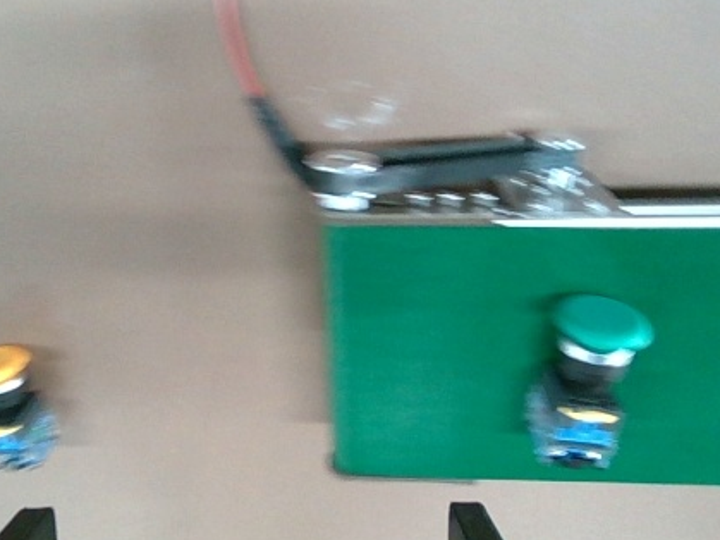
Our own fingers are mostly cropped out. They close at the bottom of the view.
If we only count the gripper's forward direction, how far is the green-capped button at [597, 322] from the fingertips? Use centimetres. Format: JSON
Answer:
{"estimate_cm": 13.5}
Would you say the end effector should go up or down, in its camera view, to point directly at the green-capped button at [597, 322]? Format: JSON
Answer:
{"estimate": "up"}
